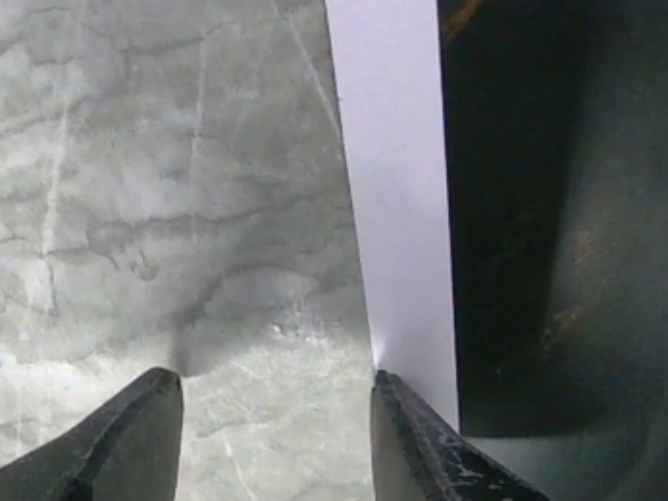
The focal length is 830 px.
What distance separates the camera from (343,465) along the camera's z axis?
161mm

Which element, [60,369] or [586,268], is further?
[60,369]

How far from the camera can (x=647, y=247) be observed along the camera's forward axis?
0.131m

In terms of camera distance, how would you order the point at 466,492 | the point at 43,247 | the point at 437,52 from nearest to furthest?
the point at 466,492 → the point at 437,52 → the point at 43,247

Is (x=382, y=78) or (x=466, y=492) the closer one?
(x=466, y=492)

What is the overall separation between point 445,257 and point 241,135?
1.52 inches

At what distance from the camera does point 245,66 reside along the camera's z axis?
0.127 m

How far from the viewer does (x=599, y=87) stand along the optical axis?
4.77 inches

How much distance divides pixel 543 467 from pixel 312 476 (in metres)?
0.045

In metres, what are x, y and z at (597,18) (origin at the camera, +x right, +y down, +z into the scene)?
(0.036, -0.032, 0.117)

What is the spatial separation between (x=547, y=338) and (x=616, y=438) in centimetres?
2.5

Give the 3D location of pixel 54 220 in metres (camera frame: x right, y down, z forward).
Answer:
(-0.049, -0.005, 0.144)

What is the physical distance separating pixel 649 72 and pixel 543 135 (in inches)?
0.66

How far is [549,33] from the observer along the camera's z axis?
0.119 meters

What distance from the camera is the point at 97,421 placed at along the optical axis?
0.366ft

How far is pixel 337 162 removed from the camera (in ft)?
0.436

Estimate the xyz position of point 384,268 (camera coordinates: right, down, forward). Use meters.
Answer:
(0.008, 0.003, 0.140)

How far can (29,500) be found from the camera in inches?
3.31

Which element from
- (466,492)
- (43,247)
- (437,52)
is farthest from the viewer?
(43,247)

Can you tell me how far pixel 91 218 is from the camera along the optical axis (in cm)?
14.3

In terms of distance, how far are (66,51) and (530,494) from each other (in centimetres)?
9.4

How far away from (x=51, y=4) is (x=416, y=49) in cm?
5.6
